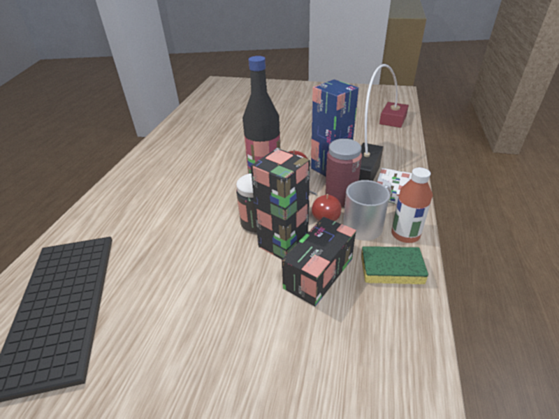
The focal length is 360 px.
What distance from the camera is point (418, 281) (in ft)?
2.06

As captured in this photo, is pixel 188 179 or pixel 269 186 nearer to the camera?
pixel 269 186

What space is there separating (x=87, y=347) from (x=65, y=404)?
0.08 m

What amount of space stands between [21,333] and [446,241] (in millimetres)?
1518

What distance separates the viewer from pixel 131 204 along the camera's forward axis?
2.742 feet

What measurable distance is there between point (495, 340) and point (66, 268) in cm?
128.6

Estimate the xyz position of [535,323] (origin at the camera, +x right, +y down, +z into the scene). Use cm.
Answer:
(88.8, 39.6, 126.5)

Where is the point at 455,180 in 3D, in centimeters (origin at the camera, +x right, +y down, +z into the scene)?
(93.2, -15.4, 193.5)

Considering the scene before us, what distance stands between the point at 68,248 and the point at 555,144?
2.57 m

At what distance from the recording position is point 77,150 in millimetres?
2319

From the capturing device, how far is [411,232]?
695 millimetres

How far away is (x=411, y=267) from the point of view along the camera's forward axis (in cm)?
63.0

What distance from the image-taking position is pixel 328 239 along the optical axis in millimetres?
621

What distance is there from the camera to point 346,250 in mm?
634

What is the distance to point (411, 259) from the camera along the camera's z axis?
2.115 feet

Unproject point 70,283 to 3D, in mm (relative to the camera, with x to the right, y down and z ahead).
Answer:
(-365, 129, 639)

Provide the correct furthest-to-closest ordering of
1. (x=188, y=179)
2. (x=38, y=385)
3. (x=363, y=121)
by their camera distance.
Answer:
(x=363, y=121)
(x=188, y=179)
(x=38, y=385)

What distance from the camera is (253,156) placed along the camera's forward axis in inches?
30.04

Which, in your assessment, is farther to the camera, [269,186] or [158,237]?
[158,237]

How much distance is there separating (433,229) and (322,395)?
412 millimetres

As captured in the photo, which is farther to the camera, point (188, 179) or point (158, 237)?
point (188, 179)

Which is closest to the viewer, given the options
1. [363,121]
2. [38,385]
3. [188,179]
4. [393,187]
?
[38,385]

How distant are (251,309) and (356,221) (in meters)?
0.26
